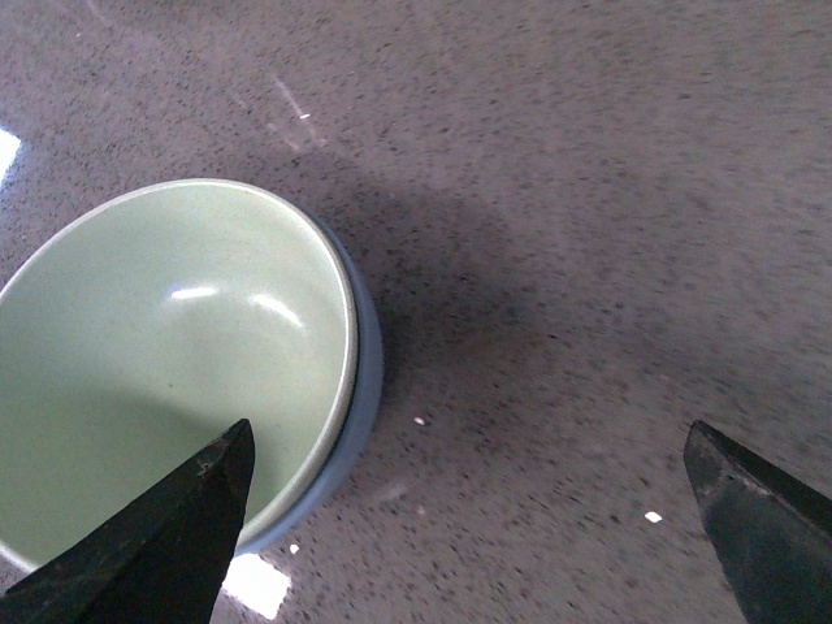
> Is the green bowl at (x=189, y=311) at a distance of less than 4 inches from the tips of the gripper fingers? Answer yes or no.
no
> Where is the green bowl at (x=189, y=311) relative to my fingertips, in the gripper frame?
4.1 inches to the left, 1.4 inches down and 4.5 inches forward
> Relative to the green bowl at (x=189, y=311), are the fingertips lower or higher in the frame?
lower
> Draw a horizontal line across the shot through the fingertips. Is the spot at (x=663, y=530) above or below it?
below
